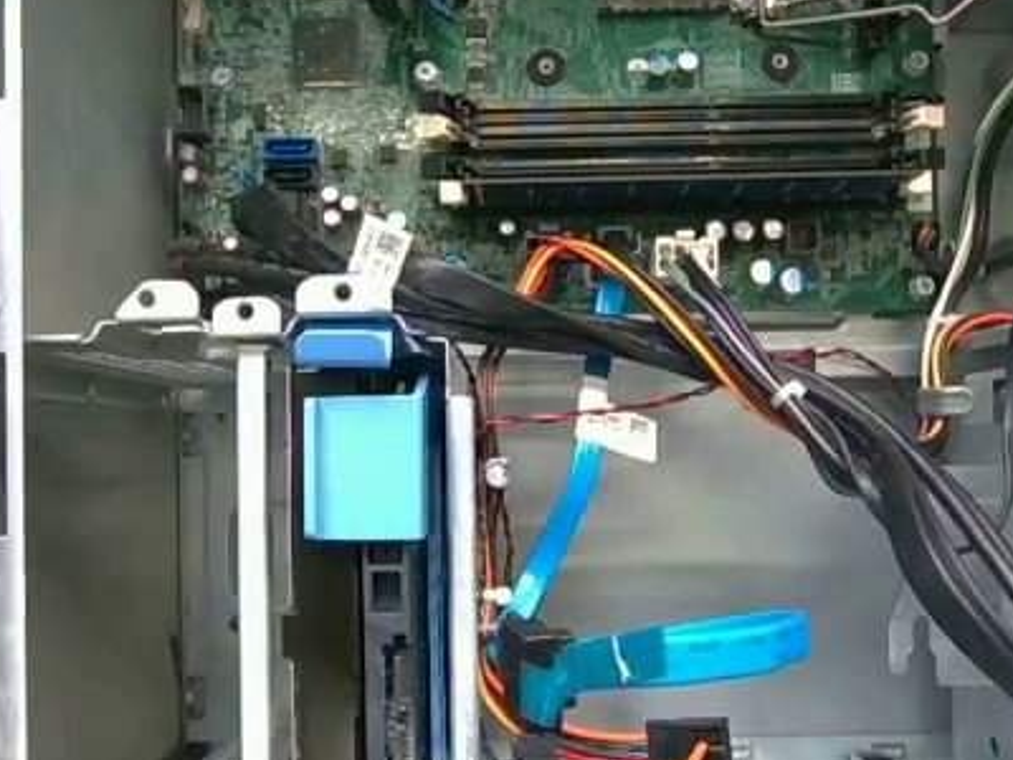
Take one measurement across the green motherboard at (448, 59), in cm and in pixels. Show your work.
Actual span ≈ 24.1 cm
Opposite edges: (181, 59), (935, 59)
Apparent span = 935 − 181 = 754 px
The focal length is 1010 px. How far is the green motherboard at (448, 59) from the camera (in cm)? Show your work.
Depth = focal length × actual span ÷ apparent span = 1010 × 24.1 ÷ 754 = 32.3 cm
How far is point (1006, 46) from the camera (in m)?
0.327
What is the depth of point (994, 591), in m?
0.227
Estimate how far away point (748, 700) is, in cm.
33.6
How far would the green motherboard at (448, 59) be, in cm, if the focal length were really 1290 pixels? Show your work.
Depth = focal length × actual span ÷ apparent span = 1290 × 24.1 ÷ 754 = 41.2 cm
